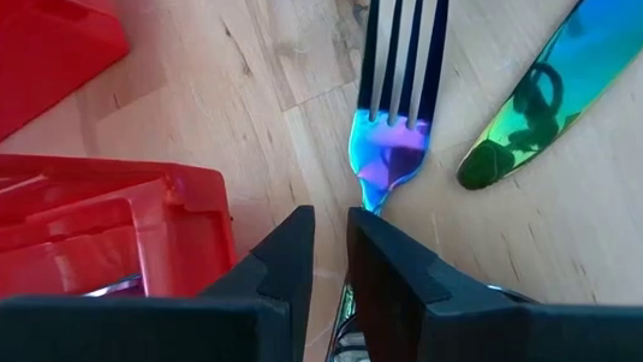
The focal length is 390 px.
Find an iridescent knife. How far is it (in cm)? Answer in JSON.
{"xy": [626, 4], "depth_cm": 10.5}
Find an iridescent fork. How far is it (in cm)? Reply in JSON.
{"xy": [390, 138], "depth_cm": 12.7}
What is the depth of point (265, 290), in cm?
6.2
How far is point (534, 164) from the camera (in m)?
0.114
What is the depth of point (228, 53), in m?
0.157
